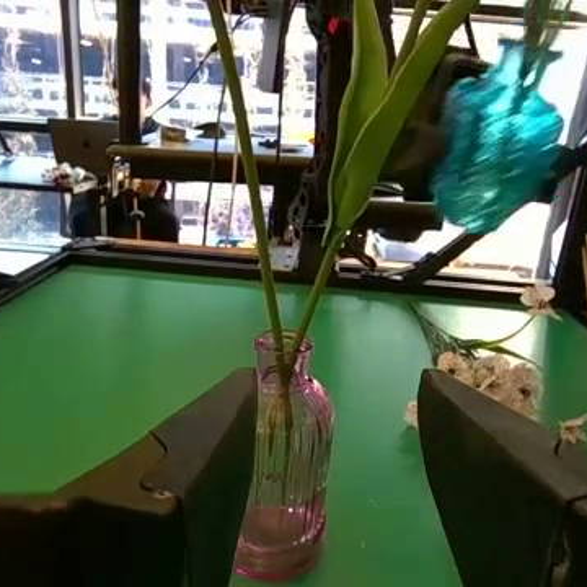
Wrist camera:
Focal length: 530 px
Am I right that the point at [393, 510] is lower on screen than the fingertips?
yes

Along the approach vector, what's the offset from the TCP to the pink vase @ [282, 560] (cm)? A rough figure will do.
11

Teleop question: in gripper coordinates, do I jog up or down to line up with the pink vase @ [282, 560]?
down

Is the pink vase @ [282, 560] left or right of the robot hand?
left

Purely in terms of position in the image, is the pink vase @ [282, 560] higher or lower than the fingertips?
lower

